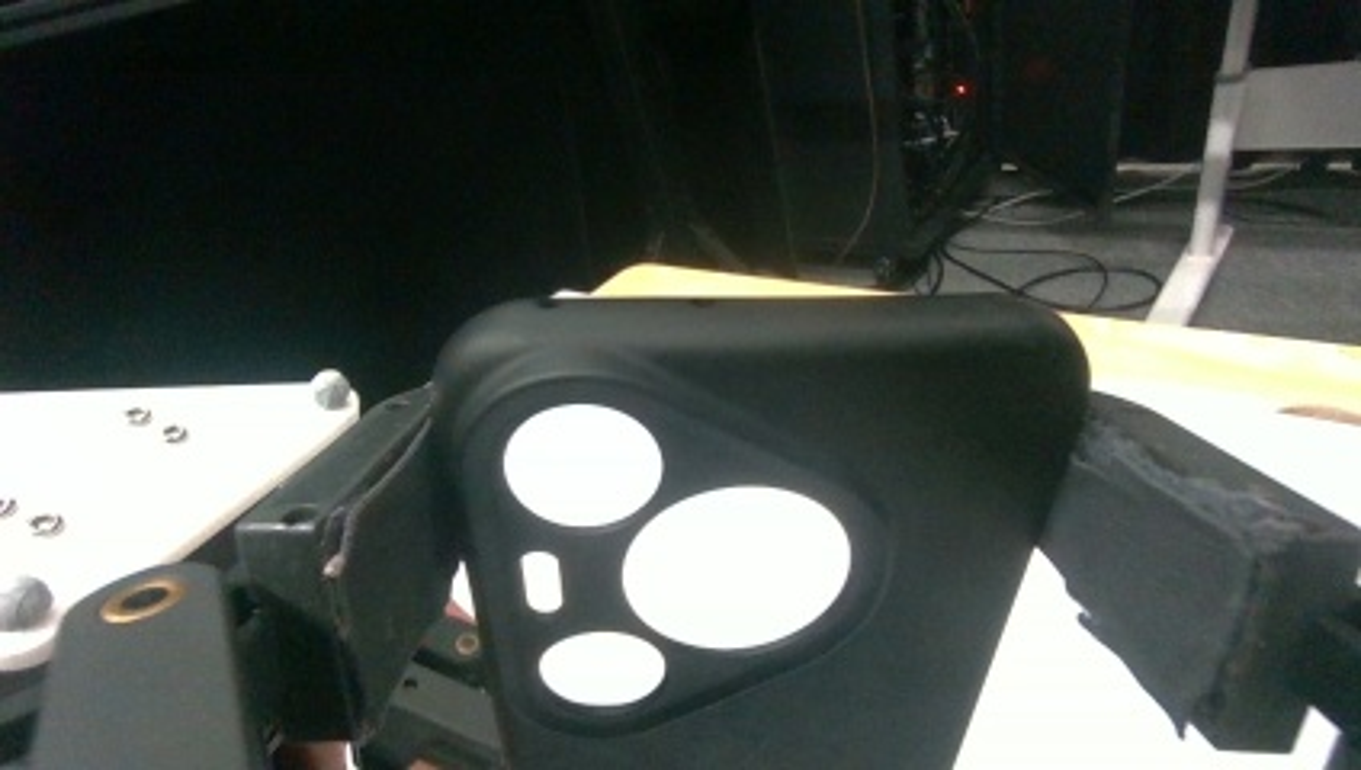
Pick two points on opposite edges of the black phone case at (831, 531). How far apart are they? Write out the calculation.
True size: about 7.1 cm
Edge pixels: (464, 535), (1042, 530)
Apparent size = sqrt((1042 - 464)^2 + (535 - 530)^2) = 578 px
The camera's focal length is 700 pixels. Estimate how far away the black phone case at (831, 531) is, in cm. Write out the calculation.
Distance = focal length * true size / apparent size = 700 * 7.1 / 578 = 8.6 cm
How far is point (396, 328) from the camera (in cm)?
120.4
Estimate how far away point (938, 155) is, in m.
1.726
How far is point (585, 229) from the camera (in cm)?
154.1
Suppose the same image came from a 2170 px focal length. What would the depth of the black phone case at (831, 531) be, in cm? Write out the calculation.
Distance = focal length * true size / apparent size = 2170 * 7.1 / 578 = 26.7 cm
